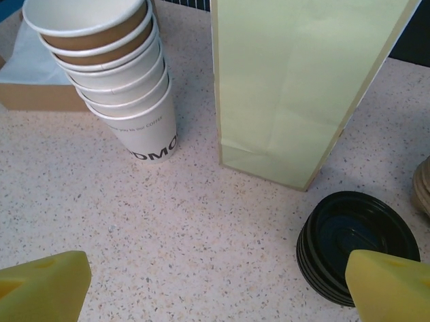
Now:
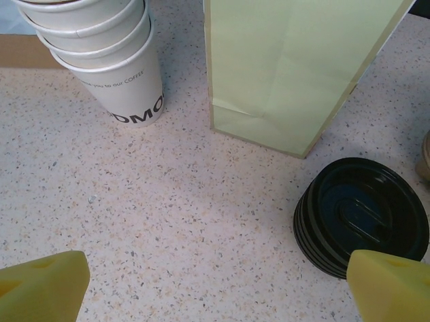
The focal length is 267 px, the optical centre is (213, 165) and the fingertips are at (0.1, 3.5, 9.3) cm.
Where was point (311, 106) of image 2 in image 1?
[307, 146]
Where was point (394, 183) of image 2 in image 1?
[386, 214]
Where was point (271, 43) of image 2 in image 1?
[270, 96]
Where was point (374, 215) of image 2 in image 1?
[369, 243]
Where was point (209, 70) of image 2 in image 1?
[218, 117]
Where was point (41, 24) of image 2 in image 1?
[83, 85]
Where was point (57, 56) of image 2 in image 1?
[91, 107]
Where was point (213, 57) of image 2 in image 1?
[222, 106]
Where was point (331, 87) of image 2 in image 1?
[323, 132]
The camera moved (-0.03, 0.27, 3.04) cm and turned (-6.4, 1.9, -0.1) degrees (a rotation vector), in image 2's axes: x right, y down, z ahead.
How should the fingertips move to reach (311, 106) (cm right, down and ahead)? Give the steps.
Match in image 1: (307, 146)
Lens distortion: small
Without the rotation = (307, 146) rotated by (6.4, -1.9, 0.1) degrees = (298, 116)
Shift in x = 298 - 311 = -13 px
Pixels from centre = 298 - 213 = 85 px
Depth = (focal length · move right - pixels from centre · move ahead) / shift = (267 · (-0.03) - 85 · 3.04) / (-13) = (-8.01 - 258.4) / (-13) = -266.41 / (-13) = 20.5 cm
Right of the camera = (x - centre x) · depth / focal length = (311 - 213) · 20.5 / 267 = 7.5 cm
Down from the camera = (y - centre y) · depth / focal length = (106 - 165) · 20.5 / 267 = -4.5 cm
Offset = (right, down, depth) - fingertips = (7.5, -4.5, 20.5) - (0.1, 3.5, 9.3) = (7.4, -8.0, 11.2) cm
Is that point where the fingertips would close? no
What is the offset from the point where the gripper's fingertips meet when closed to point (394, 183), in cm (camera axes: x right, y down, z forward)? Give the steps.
Match in image 1: (386, 214)
Lens distortion: small
Without the rotation = (386, 214) rotated by (6.4, -1.9, 0.1) degrees = (371, 183)
Shift in x = 371 - 394 = -23 px
Pixels from centre = 371 - 213 = 158 px
Depth = (focal length · move right - pixels from centre · move ahead) / shift = (267 · (-0.03) - 158 · 3.04) / (-23) = (-8.01 - 480.32) / (-23) = -488.33 / (-23) = 21.2 cm
Right of the camera = (x - centre x) · depth / focal length = (394 - 213) · 21.2 / 267 = 14.4 cm
Down from the camera = (y - centre y) · depth / focal length = (183 - 165) · 21.2 / 267 = 1.4 cm
Offset = (right, down, depth) - fingertips = (14.4, 1.4, 21.2) - (0.1, 3.5, 9.3) = (14.3, -2.1, 11.9) cm
Is that point where the fingertips would close? no
